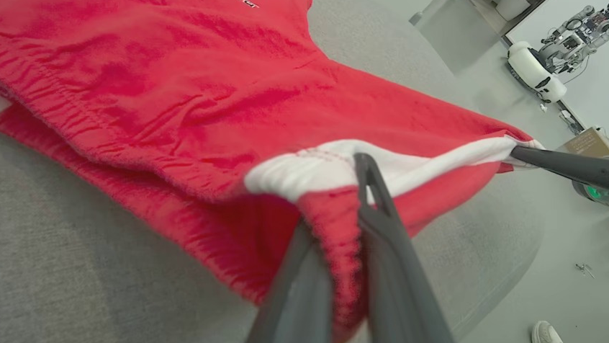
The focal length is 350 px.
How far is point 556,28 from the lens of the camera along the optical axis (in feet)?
9.58

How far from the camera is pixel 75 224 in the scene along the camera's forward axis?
0.490ft

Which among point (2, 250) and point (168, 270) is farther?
point (168, 270)

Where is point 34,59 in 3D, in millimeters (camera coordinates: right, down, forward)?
(-112, -47, 151)

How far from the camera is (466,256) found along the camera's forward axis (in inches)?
12.58

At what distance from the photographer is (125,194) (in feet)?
0.47

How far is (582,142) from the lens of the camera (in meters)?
2.28

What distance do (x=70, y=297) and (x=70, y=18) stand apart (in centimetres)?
12.2

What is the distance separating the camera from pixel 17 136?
14.9 centimetres

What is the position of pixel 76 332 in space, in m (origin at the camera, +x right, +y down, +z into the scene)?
(-0.082, 0.058, 0.136)

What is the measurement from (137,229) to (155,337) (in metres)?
0.04

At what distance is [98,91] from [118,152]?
1.29 inches

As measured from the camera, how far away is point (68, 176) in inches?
6.14

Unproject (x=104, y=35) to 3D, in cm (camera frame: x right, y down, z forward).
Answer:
(-9.0, -6.1, 16.1)

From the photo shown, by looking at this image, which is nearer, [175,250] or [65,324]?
[65,324]

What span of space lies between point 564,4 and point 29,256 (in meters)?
4.01

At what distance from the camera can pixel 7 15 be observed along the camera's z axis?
15.5cm

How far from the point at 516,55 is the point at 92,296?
3.29 m

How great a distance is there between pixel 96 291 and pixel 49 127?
0.07m

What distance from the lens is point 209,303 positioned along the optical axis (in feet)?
0.55
